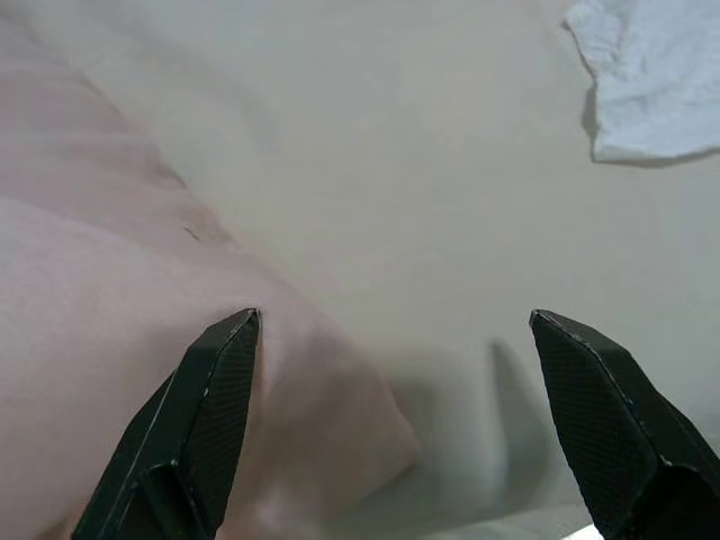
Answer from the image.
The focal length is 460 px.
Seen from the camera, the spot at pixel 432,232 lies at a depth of 16 cm.
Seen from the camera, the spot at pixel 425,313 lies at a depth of 14 cm.
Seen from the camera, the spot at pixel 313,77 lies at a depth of 20 cm.
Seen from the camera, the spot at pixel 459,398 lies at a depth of 14 cm.
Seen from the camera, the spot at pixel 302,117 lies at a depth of 19 cm.
